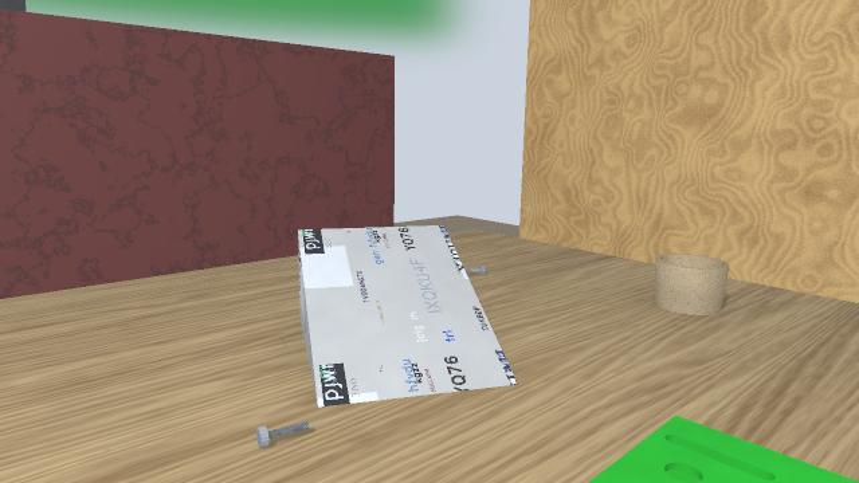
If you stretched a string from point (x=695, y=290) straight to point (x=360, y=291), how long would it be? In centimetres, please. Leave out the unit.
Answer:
28
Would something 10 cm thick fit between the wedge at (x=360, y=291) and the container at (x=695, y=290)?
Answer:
Yep
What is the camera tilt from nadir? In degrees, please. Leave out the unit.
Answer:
79
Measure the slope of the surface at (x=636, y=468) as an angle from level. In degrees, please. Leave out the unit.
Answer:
0
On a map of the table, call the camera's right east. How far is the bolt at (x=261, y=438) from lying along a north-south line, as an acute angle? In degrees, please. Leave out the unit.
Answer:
59
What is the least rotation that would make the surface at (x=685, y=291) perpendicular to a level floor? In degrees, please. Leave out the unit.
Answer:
3
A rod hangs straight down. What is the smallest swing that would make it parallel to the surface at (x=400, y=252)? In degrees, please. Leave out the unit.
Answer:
65
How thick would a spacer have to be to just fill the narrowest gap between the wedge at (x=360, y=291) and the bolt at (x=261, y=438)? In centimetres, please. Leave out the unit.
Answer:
3
